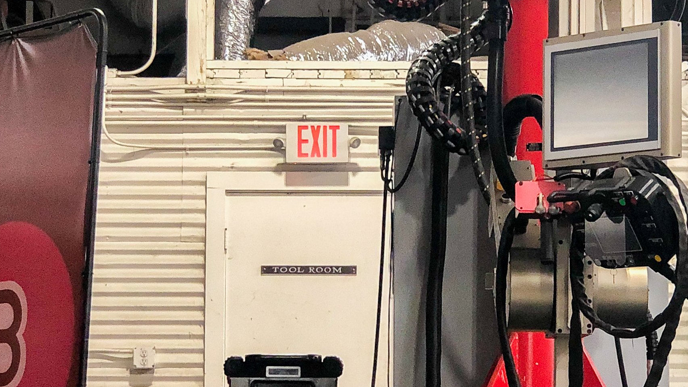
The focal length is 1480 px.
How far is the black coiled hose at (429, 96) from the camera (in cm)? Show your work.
Opposite edges: (422, 54), (469, 151)
True span ≈ 31.1 cm
Apparent span = √((469 - 422)² + (151 - 54)²) = 108 px
Depth = focal length · true span / apparent span = 1480 · 31.1 / 108 = 426.2 cm
